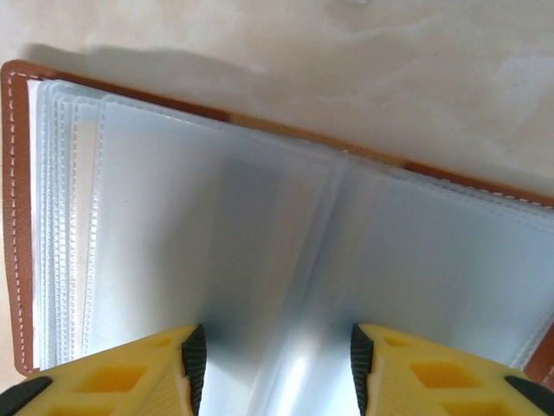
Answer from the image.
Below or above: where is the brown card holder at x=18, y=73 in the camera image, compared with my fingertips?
In the camera image, the brown card holder at x=18, y=73 is above the fingertips.

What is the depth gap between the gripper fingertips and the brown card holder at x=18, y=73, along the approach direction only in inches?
Only counting the approach direction, the brown card holder at x=18, y=73 is forward of the fingertip plane by 1.1 inches.

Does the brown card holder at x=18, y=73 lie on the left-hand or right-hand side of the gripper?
With respect to the fingers, the brown card holder at x=18, y=73 is located on the left.

